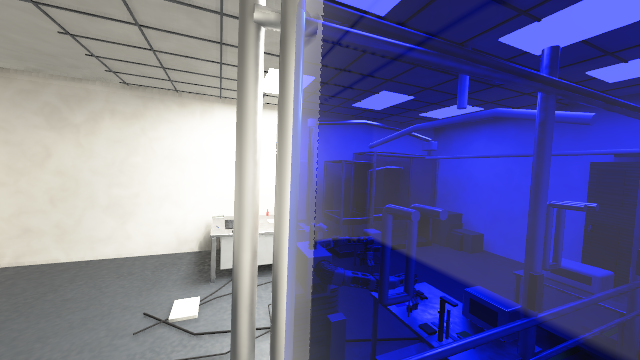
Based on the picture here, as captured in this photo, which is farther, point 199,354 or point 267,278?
point 267,278

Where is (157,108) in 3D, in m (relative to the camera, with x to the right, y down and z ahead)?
(-3.179, -1.399, 4.724)

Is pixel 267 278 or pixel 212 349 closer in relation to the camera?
pixel 212 349

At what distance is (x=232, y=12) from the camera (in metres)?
2.250

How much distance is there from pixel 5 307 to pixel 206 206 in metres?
2.807

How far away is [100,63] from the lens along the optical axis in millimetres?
3570

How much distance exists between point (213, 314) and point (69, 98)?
4523 mm

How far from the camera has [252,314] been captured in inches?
30.90

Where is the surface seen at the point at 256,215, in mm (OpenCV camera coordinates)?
(-204, 114, 775)

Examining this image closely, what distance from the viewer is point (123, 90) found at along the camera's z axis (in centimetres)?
450.6

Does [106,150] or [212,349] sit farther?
[106,150]

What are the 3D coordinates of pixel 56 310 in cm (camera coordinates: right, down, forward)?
(-321.8, 159.4, 294.9)

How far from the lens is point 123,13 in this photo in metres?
2.334

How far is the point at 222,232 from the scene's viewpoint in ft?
12.780

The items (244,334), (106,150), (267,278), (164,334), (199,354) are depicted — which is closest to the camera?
(244,334)

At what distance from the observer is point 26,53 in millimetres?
3331

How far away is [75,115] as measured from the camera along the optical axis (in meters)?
4.268

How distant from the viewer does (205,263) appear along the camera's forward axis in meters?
4.527

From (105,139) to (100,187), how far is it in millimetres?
890

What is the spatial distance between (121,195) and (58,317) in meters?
2.313

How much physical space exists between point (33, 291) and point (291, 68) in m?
5.073

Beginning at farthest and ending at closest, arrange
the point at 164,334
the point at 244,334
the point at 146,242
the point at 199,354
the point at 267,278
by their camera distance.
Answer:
the point at 146,242 > the point at 267,278 > the point at 164,334 > the point at 199,354 > the point at 244,334

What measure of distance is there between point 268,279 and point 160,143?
3395 mm
